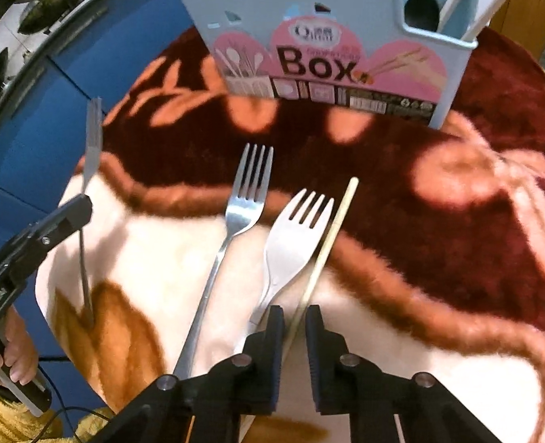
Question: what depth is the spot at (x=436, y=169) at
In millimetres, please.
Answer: 128 millimetres

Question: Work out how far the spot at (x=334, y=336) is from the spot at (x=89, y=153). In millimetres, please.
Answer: 181 millimetres

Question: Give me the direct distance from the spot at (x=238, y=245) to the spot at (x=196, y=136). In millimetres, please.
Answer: 102 millimetres

